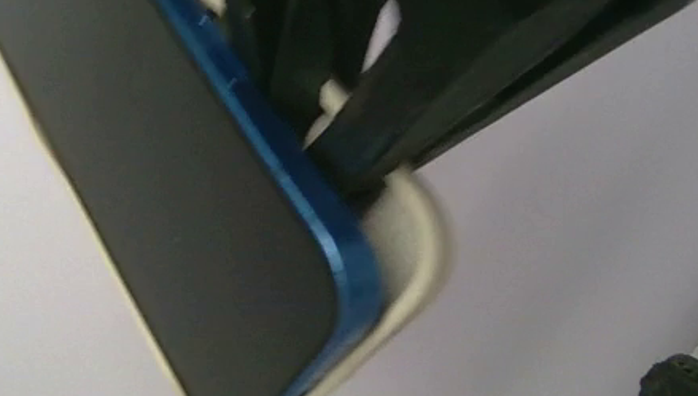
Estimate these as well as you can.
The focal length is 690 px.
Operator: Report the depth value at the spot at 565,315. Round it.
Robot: Estimated at 0.51 meters.
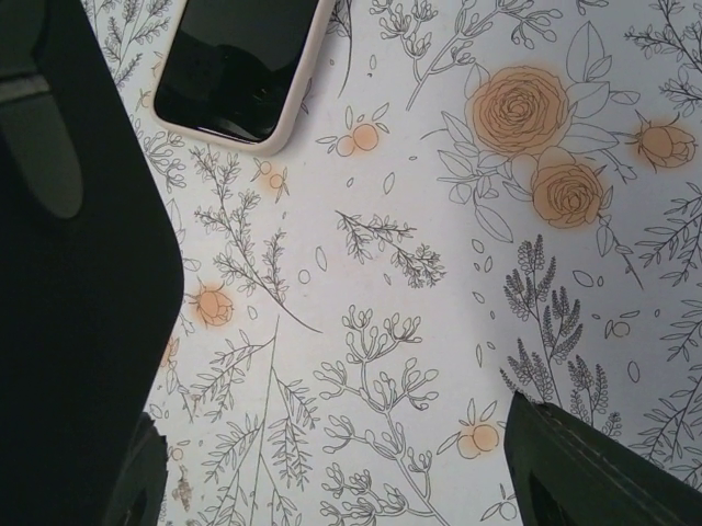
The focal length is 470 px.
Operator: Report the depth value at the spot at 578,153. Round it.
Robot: Estimated at 0.19 meters.
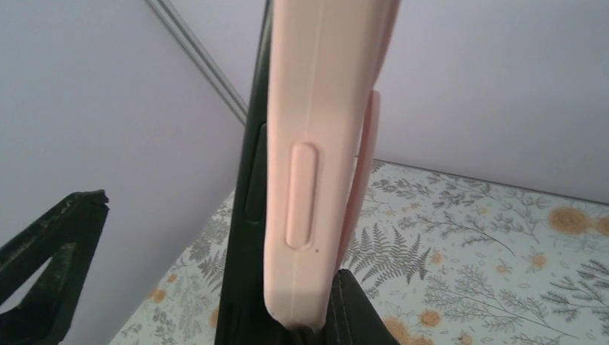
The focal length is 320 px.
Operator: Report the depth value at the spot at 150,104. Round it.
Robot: Estimated at 0.64 meters.
